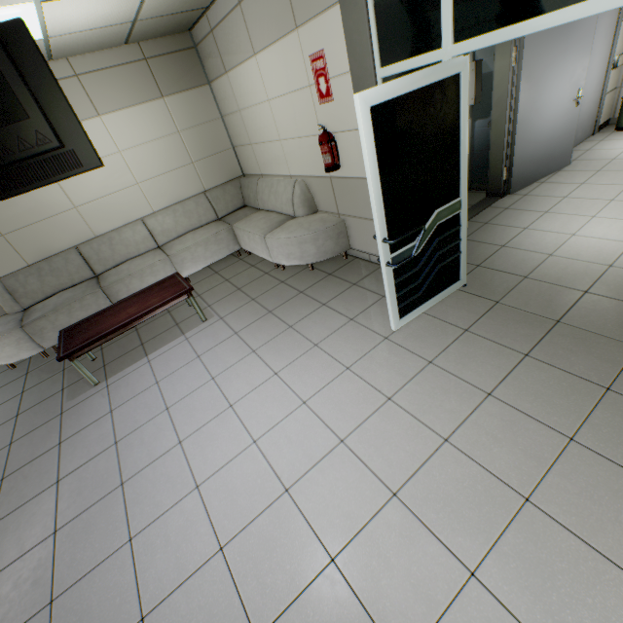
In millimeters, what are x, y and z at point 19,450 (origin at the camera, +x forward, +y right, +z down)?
(3146, -2945, 1401)

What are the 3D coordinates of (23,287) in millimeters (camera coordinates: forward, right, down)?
(4641, -4285, -355)

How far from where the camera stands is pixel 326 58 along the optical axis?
10.3 feet

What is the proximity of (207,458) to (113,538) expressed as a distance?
754 millimetres

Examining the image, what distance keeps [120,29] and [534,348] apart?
19.0ft

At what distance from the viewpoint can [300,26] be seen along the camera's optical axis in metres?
3.18

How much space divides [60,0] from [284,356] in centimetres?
380

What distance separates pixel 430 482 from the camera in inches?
74.9

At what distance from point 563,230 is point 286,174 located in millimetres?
3750

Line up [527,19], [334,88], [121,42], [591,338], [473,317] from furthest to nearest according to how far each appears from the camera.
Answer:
[121,42] > [334,88] > [473,317] > [591,338] > [527,19]

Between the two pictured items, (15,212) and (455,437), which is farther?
(15,212)

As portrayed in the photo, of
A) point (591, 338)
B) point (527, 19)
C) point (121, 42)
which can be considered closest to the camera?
point (527, 19)

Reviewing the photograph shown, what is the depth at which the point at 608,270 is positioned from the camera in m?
2.93

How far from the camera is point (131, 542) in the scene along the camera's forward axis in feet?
6.89

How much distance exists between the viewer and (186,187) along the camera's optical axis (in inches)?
221

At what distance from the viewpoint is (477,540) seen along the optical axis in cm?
162

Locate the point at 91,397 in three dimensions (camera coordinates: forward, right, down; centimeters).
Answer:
(353, -250, 98)

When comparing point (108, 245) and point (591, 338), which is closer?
point (591, 338)

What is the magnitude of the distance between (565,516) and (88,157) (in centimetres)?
365

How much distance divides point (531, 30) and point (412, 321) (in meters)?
2.18

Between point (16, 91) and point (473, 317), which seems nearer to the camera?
point (16, 91)

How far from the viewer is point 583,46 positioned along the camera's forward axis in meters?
4.07

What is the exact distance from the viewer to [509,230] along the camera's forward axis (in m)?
3.96
